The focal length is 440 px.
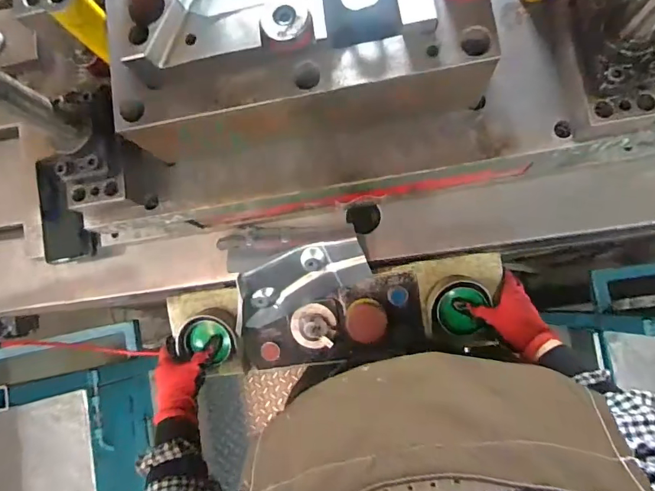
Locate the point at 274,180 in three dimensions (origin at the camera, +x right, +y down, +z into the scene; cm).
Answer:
(-6.3, -7.8, 52.6)

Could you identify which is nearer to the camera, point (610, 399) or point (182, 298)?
point (610, 399)

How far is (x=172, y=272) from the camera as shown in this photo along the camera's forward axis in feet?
2.19

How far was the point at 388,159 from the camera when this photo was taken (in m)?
0.51

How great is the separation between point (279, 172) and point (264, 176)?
2.3 cm

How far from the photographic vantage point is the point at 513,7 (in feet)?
1.67

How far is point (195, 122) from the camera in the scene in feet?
1.71

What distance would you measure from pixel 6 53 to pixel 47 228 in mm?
282

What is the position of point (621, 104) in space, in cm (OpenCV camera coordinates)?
(29.2, -14.1, 43.5)

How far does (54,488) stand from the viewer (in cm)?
112.2

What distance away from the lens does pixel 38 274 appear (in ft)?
2.27

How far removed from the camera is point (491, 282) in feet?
2.06

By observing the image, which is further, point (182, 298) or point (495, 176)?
point (182, 298)

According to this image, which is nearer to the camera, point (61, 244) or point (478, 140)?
point (478, 140)

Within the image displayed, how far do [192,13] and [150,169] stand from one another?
19.7 centimetres

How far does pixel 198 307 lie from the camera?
66.9cm

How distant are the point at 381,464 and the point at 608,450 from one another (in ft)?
0.46

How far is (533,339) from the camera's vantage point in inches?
19.96

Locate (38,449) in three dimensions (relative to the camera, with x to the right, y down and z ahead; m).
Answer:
(-0.738, 0.522, 1.118)

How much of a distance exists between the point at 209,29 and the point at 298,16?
0.282 feet

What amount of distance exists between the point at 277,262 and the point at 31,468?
3.352 ft

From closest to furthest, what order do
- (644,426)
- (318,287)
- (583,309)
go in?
(644,426)
(318,287)
(583,309)

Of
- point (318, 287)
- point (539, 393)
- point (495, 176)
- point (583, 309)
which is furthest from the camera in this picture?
point (583, 309)
